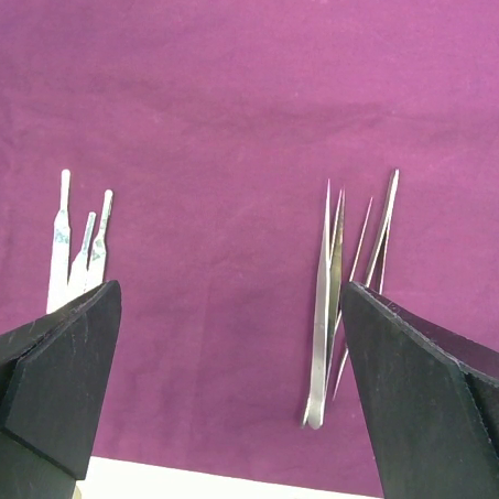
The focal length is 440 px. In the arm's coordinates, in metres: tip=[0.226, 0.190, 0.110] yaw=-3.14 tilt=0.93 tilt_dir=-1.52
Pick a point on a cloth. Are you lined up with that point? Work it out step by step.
Cloth: at (207, 96)
Where the gripper would land, going straight down: (244, 282)
Gap right in the image ≈ -0.020 m
Gap up in the image ≈ 0.104 m
Image right, in the arm's axes = (cos(yaw), sin(yaw)) = (cos(-3.14), sin(-3.14)) = (-1.000, -0.002)
Image up, in the arm's axes = (-sin(yaw), cos(yaw)) = (0.002, -1.000)
Move = gap right × image right + gap up × image up = -0.020 × (-1.000, -0.002) + 0.104 × (0.002, -1.000) = (0.020, -0.104) m
New position = tip + move = (0.226, 0.190) + (0.020, -0.104) = (0.246, 0.086) m
Distance to move = √(0.020² + (-0.104)²) = 0.106 m
Lined up (within 0.02 m)? 0.106 ≥ 0.02, so no
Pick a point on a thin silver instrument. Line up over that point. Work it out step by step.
Thin silver instrument: at (63, 231)
Where the gripper would land, going straight down: (244, 282)
Gap right in the image ≈ -0.104 m
Gap up in the image ≈ 0.028 m
Image right, in the arm's axes = (cos(yaw), sin(yaw)) = (cos(-3.14), sin(-3.14)) = (-1.000, -0.002)
Image up, in the arm's axes = (-sin(yaw), cos(yaw)) = (0.002, -1.000)
Move = gap right × image right + gap up × image up = -0.104 × (-1.000, -0.002) + 0.028 × (0.002, -1.000) = (0.104, -0.028) m
New position = tip + move = (0.226, 0.190) + (0.104, -0.028) = (0.330, 0.162) m
Distance to move = √(0.104² + (-0.028)²) = 0.108 m
Lined up already (within 0.02 m)? 0.108 ≥ 0.02, so no
